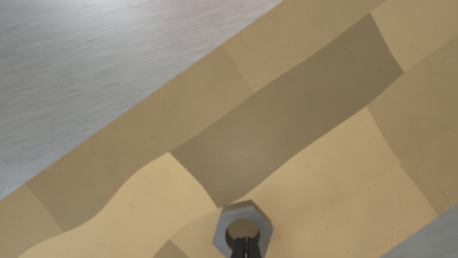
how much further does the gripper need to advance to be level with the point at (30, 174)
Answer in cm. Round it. Approx. 3 cm
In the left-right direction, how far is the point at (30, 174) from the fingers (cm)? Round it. 17 cm to the left
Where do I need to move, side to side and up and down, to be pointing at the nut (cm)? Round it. 0 cm to the left, 2 cm up
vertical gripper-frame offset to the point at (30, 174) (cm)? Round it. 4 cm up
